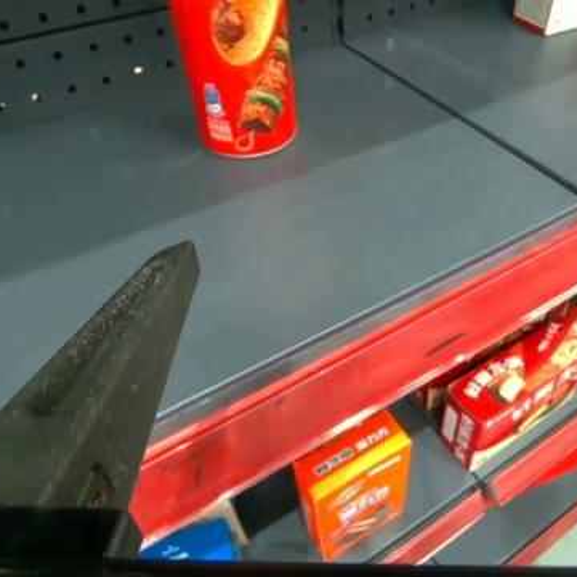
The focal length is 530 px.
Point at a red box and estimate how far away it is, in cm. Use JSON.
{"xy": [528, 379], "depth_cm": 61.3}
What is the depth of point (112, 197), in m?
0.33
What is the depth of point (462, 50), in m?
0.47
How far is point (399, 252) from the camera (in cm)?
29.0
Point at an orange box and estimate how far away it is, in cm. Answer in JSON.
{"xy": [353, 473], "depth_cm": 46.9}
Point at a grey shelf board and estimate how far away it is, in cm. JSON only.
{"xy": [4, 225], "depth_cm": 31.1}
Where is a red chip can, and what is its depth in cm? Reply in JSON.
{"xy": [233, 31], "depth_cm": 29.1}
